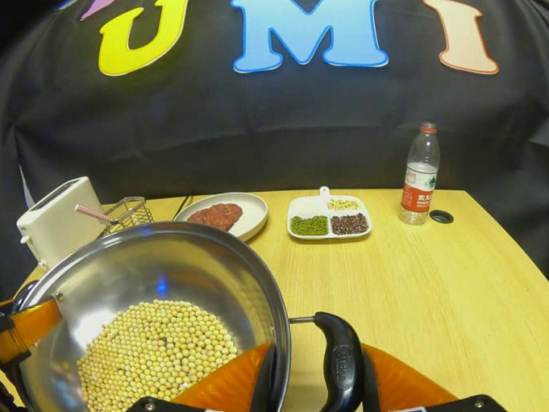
Operator: Has the spot at [443, 251] got more than 630 mm of space between it and the camera? (Y/N)
Robot: N.
Operator: Which sits in front relative to the camera, the tabletop at [437, 299] or the spot at [450, 335]?
Robot: spot at [450, 335]
Operator: Depth estimate for the spot at [399, 222], please. Use millimeters. Digits only.
Robot: 470
Operator: Figure out the depth difference between the spot at [363, 68] and the closer spot at [207, 407]
Use millimeters. Digits only.
Robot: 426
Operator: Range to the spot at [259, 406]? Use millimeters. Digits only.
Robot: 66
